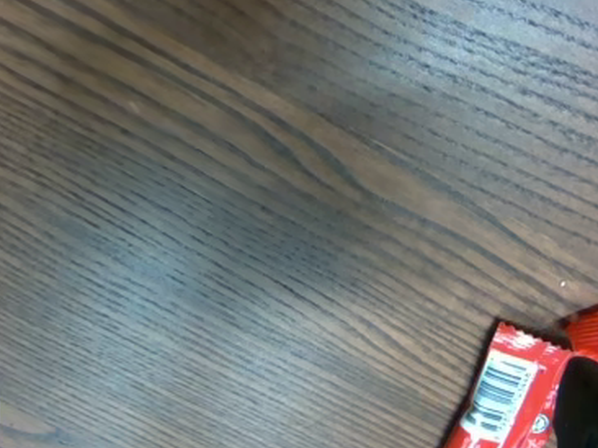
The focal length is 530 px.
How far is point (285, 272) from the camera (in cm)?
17.9
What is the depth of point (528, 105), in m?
0.154
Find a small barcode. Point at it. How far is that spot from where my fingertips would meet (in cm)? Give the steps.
Where the fingertips would meet: at (261, 387), depth ≈ 9.5 cm
Small barcode: at (505, 378), depth ≈ 18.6 cm
Ahead = object depth − fingertip depth = 18.6 − 9.5 = 9.1 cm
Right of the fingertips ≈ 8.5 cm
Down from the fingertips ≈ 2.9 cm
Total distance = √(ahead² + right² + down²) = √(9.1² + 8.5² + 2.9²) = 12.8 cm
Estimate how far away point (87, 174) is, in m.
0.172
